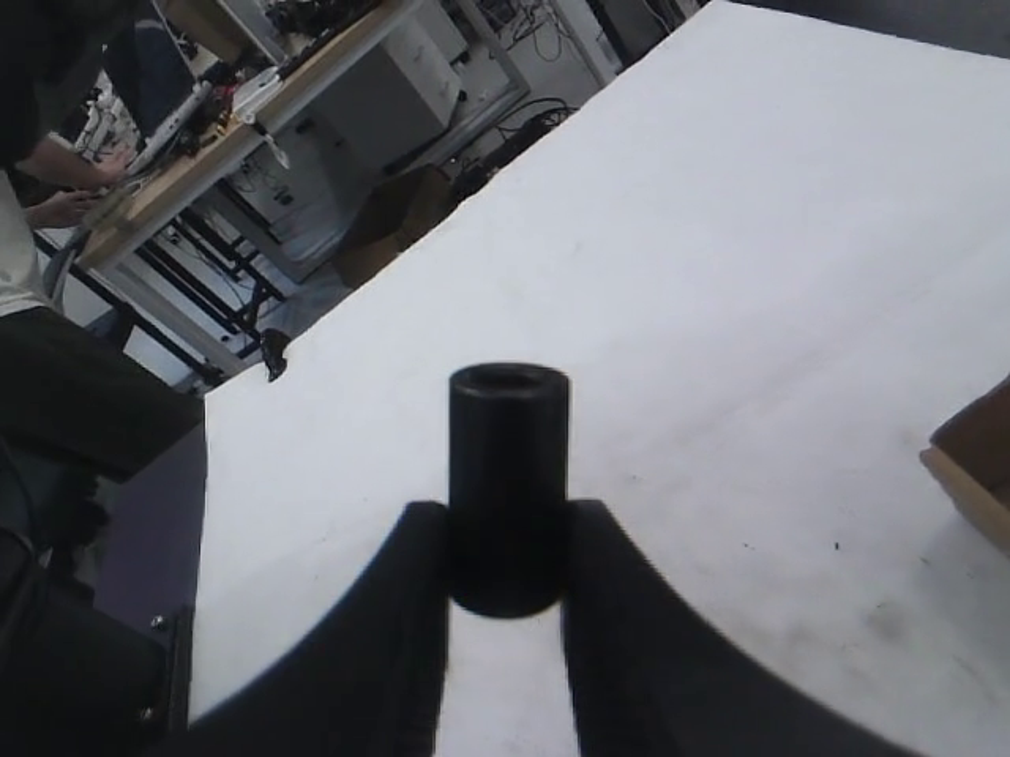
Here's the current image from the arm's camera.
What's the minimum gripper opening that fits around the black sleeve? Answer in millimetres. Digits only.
17

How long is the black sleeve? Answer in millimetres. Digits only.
36

